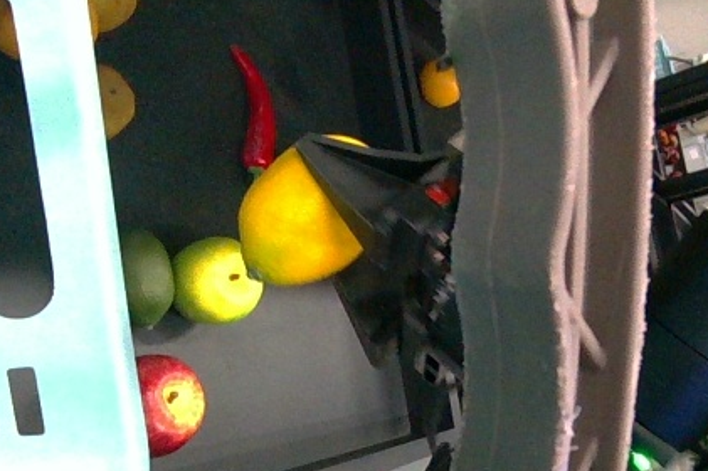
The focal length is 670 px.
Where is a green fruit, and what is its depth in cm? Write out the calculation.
Location: (147, 266)
Edge pixels: (143, 231), (154, 323)
Size in pixels = √((154 − 143)² + (323 − 231)²) = 93 px
Physical size ≈ 7.6 cm
Depth = focal length × physical size / size in pixels = 670 × 7.6 / 93 = 54.8 cm
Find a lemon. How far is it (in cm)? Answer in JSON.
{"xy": [296, 241], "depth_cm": 25.4}
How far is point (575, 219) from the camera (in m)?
0.064
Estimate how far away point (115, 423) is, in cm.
22.6
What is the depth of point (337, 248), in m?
0.257
